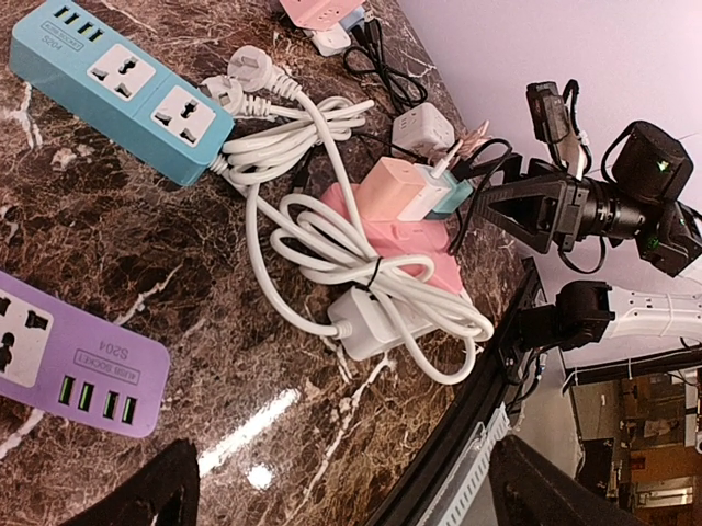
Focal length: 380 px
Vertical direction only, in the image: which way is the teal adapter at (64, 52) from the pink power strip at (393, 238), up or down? Up
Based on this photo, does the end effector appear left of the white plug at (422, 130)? Yes
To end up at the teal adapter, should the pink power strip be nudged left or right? Left
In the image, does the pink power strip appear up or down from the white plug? Down
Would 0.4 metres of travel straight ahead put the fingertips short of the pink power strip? No
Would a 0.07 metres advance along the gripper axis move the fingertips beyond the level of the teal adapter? No
